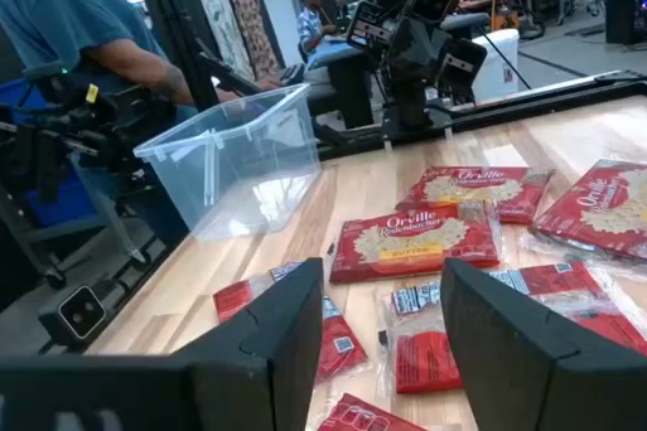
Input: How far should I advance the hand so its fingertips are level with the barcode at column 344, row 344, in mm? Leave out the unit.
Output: 162
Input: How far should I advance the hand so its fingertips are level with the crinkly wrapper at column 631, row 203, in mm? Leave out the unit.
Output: 264
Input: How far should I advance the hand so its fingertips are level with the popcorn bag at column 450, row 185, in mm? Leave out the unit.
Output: 392
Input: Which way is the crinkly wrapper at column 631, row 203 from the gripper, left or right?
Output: right
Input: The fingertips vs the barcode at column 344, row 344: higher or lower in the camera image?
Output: higher
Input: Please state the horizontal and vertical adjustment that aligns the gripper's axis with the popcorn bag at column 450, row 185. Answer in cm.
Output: right 12.2 and down 9.7
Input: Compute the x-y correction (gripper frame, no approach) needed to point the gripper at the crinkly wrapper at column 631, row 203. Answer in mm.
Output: right 261 and down 74
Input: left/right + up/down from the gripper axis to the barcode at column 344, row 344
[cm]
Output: left 1.1 and down 15.4
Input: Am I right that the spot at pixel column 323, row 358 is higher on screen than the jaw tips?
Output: no
